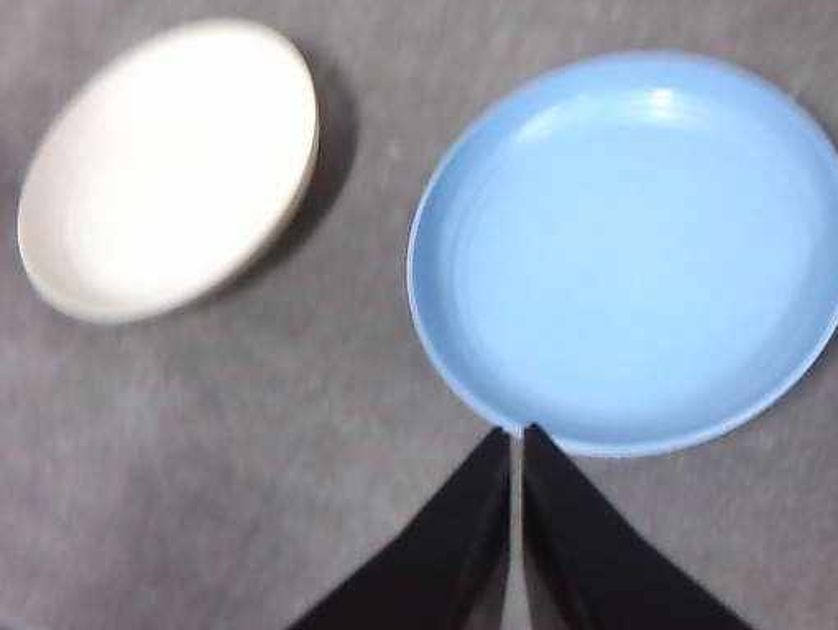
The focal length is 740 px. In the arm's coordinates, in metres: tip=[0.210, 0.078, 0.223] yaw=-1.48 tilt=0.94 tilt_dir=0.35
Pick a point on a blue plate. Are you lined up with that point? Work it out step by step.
Blue plate: at (633, 245)
Spot straight below the gripper: (682, 598)
Gap right in the image ≈ -0.003 m
Gap up in the image ≈ 0.151 m
Image right, in the arm's axes = (cos(yaw), sin(yaw)) = (cos(-1.48), sin(-1.48)) = (0.091, -0.996)
Image up, in the arm's axes = (-sin(yaw), cos(yaw)) = (0.996, 0.091)
Move = gap right * image right + gap up * image up = -0.003 * (0.091, -0.996) + 0.151 * (0.996, 0.091) = (0.150, 0.017) m
New position = tip + move = (0.210, 0.078) + (0.150, 0.017) = (0.360, 0.095) m
Length of the move = sqrt(0.150^2 + 0.017^2) = 0.151 m
Lined up (within 0.02 m)? 0.151 >= 0.02, so no
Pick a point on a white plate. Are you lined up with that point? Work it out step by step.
White plate: at (173, 166)
Spot straight below the gripper: (682, 598)
Gap right in the image ≈ -0.273 m
Gap up in the image ≈ 0.245 m
Image right, in the arm's axes = (cos(yaw), sin(yaw)) = (cos(-1.48), sin(-1.48)) = (0.091, -0.996)
Image up, in the arm's axes = (-sin(yaw), cos(yaw)) = (0.996, 0.091)
Move = gap right * image right + gap up * image up = -0.273 * (0.091, -0.996) + 0.245 * (0.996, 0.091) = (0.219, 0.294) m
New position = tip + move = (0.210, 0.078) + (0.219, 0.294) = (0.429, 0.372) m
Length of the move = sqrt(0.219^2 + 0.294^2) = 0.367 m
Lined up (within 0.02 m)? 0.367 >= 0.02, so no
